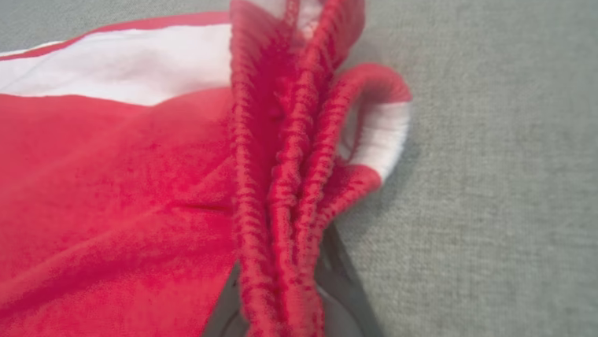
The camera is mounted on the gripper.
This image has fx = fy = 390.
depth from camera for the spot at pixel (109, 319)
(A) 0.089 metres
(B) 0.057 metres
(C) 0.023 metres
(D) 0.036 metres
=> (A)
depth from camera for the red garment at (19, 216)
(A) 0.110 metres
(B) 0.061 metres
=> (A)
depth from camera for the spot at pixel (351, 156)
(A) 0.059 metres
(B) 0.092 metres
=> (B)
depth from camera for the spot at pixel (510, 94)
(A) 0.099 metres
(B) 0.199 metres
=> (A)
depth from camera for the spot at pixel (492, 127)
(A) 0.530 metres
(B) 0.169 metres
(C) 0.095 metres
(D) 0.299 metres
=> (C)
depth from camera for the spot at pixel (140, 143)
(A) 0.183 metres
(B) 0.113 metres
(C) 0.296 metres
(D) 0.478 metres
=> (B)
